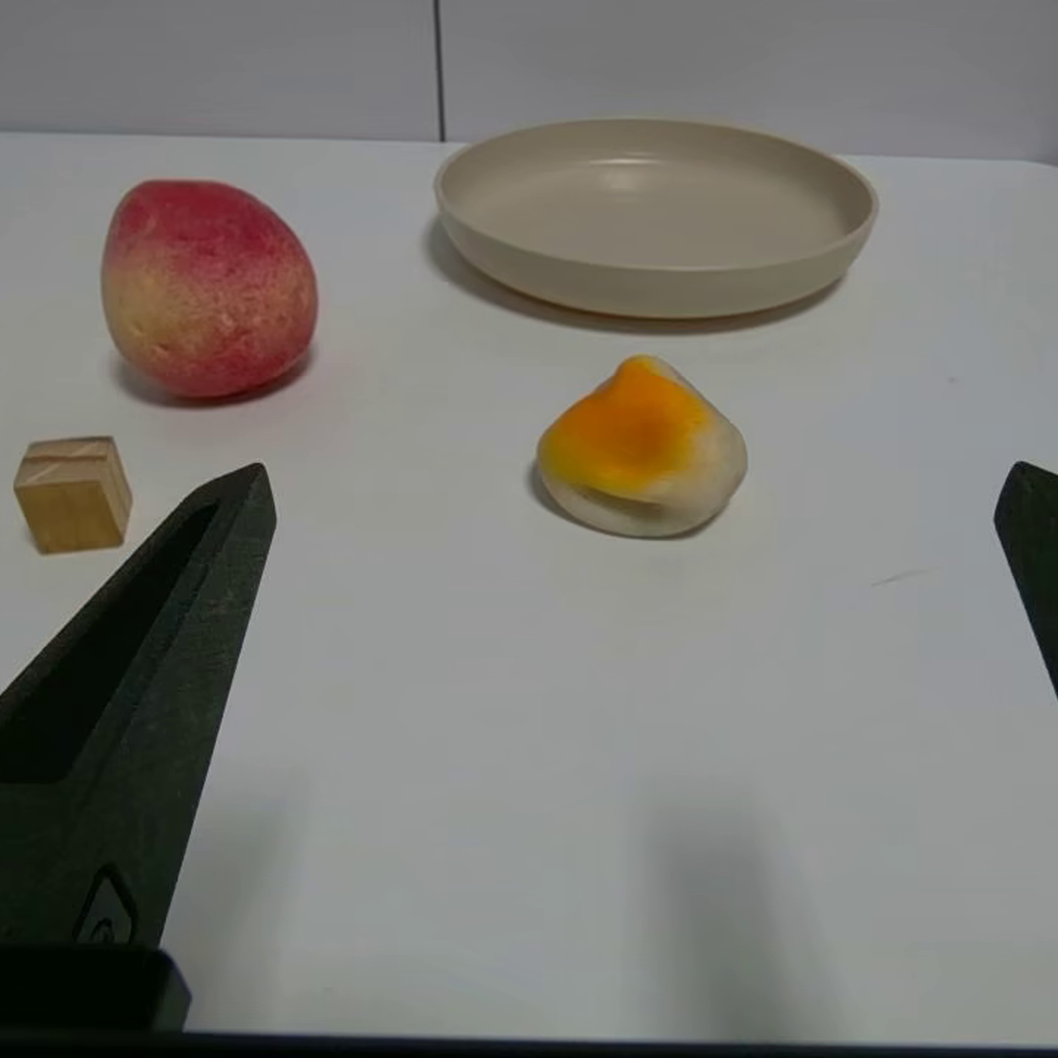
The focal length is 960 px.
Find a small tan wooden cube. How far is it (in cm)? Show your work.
Location: (68, 482)
Edge pixels: (67, 440), (78, 550)
Size in pixels = sqrt((78 - 67)^2 + (550 - 440)^2) = 111 px
True size ≈ 3.3 cm
Depth = focal length * true size / size in pixels = 960 * 3.3 / 111 = 28.5 cm
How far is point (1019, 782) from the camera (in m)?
0.234
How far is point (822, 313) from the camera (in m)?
0.431
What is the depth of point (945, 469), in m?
0.340
